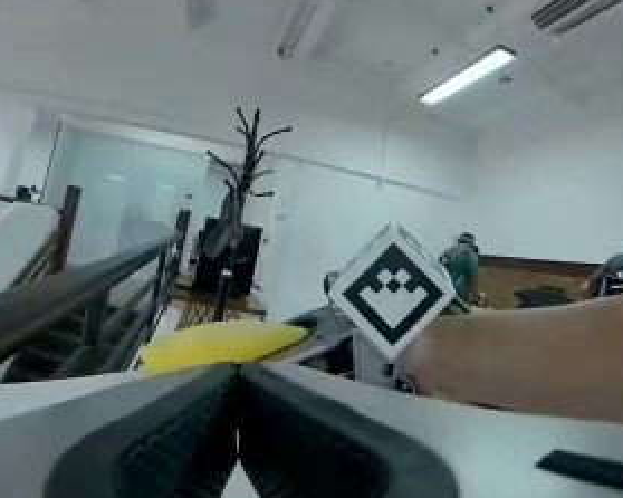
the corn cob at pixel 224,347 depth estimate = 0.29 metres
range to the point at 434,204 = 4.54 metres
the corn cob at pixel 224,347 distance from the point at 197,48 = 4.33 metres
measured distance the point at 434,204 to the point at 92,7 = 5.19 metres
the point at 197,48 camera range = 3.53 metres
closest to lens, the point at 92,7 or the point at 119,152 = the point at 92,7
